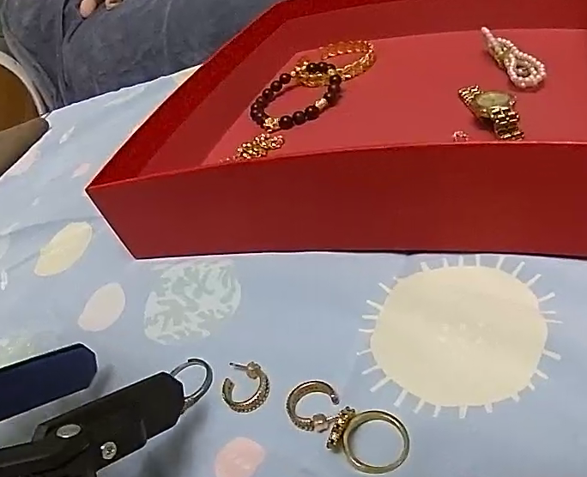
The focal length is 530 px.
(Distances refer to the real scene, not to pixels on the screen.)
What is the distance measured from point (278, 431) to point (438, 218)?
0.305 feet

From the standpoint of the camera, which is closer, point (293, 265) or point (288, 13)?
point (293, 265)

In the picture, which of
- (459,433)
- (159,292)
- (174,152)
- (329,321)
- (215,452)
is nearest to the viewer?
(459,433)

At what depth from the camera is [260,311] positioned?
21.0 centimetres

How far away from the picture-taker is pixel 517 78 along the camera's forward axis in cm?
26.6

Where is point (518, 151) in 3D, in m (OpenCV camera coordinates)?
(0.068, -0.030, 0.153)

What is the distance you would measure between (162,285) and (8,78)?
3.820 feet

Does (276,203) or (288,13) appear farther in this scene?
(288,13)

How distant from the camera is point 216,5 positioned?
913 mm

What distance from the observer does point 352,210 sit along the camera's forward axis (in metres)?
0.199

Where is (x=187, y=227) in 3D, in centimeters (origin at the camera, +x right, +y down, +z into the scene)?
(-4.8, -0.6, 24.0)

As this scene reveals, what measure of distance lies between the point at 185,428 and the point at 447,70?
25.7 centimetres

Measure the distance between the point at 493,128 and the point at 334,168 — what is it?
4.20 inches

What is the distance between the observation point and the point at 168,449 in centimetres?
17.6

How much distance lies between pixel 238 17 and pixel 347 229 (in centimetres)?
81.3

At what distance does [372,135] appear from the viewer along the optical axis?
282mm

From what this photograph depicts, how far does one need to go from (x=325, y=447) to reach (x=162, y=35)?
100.6 centimetres

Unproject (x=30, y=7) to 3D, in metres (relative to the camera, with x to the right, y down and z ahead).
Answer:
(-0.676, -0.611, 1.125)

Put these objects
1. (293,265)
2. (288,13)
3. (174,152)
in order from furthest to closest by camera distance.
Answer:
(288,13) → (174,152) → (293,265)

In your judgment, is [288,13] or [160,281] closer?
[160,281]

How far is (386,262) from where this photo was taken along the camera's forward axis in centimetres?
20.5

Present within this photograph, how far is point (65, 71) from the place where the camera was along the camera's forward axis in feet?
3.813

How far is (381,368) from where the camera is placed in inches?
6.66
